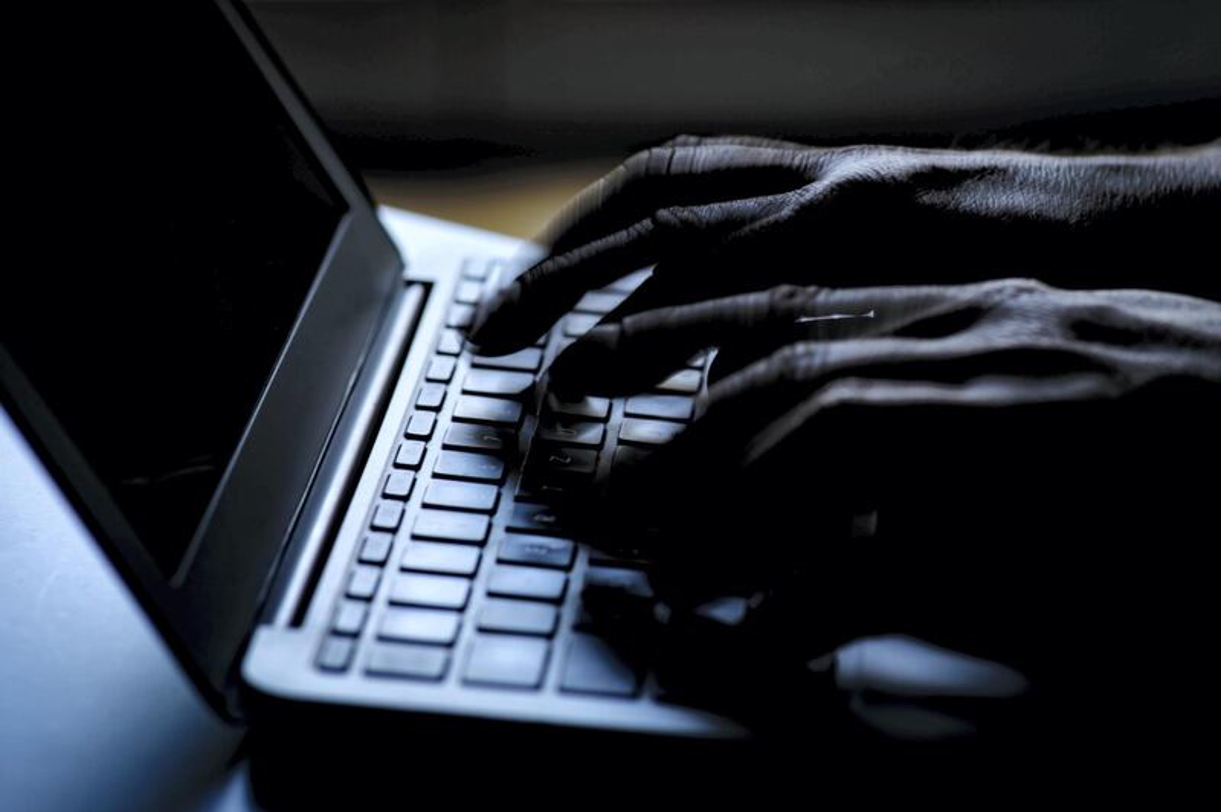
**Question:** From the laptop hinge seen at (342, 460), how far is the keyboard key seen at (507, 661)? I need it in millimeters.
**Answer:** 88

